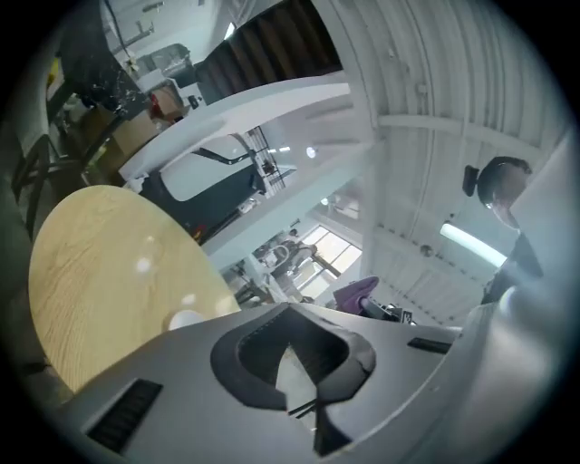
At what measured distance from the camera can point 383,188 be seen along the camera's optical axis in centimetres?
177.1

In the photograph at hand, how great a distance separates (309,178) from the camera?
1.140 m

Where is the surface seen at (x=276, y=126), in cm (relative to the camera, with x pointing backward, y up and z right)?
(-527.7, 483.2, -64.8)

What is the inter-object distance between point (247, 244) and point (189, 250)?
22.23 inches

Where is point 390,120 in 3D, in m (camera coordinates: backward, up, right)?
(-0.985, 1.154, 1.022)

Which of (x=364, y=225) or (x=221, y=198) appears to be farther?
(x=364, y=225)

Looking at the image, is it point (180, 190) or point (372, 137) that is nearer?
point (180, 190)

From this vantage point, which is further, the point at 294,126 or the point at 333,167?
the point at 294,126

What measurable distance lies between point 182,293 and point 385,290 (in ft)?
14.111

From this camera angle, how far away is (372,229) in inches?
90.16

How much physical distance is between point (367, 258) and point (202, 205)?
3.270 metres

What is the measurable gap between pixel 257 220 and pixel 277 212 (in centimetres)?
16.3

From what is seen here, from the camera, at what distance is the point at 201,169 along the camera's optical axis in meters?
0.947

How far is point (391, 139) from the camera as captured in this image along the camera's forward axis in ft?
4.020

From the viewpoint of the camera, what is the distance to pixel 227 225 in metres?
1.322

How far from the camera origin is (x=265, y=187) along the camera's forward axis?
131.5 centimetres

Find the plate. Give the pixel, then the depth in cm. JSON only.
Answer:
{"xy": [186, 320], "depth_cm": 21.3}

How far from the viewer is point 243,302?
2.794ft

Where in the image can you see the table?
(100, 272)
